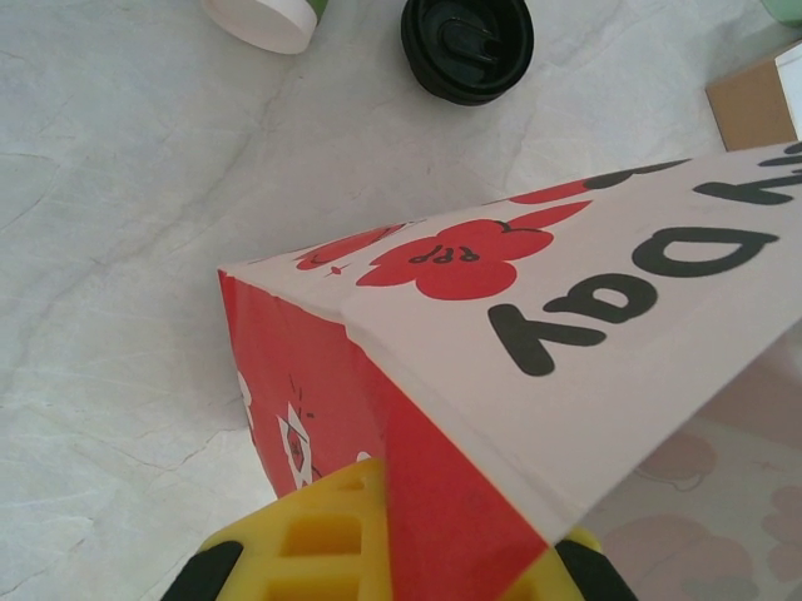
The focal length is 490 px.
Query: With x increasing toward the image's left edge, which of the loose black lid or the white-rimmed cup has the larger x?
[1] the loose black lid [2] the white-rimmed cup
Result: [2]
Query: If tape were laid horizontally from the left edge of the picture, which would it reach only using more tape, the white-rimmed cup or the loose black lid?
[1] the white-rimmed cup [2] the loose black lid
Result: [2]
